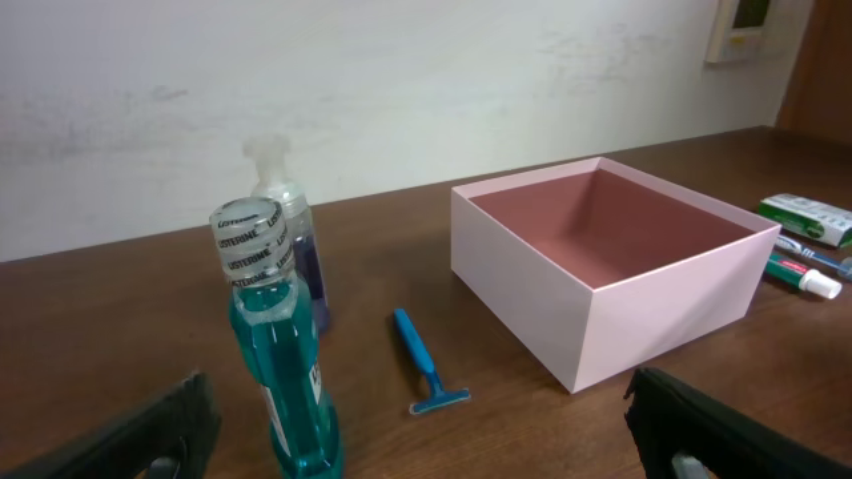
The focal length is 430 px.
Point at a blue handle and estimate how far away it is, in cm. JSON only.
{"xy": [418, 351], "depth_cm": 33.2}
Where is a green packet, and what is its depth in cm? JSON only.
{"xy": [812, 218], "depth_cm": 48.4}
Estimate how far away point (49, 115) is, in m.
0.474
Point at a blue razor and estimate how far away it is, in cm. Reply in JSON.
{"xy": [442, 398], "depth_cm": 30.6}
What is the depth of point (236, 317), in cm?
19.1
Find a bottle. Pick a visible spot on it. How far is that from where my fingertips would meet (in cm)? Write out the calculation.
Where the fingertips would meet: pixel (422, 392), depth ≈ 9.5 cm
Bottle: pixel (273, 325), depth ≈ 18.9 cm
Forward = object depth − fingertip depth = 18.9 − 9.5 = 9.4 cm
Right of the fingertips ≈ -6.6 cm
Down from the fingertips ≈ 0.4 cm
Total distance = √(forward² + right² + down²) = √(9.4² + (-6.6)² + 0.4²) = 11.5 cm
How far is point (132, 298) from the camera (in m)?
0.429
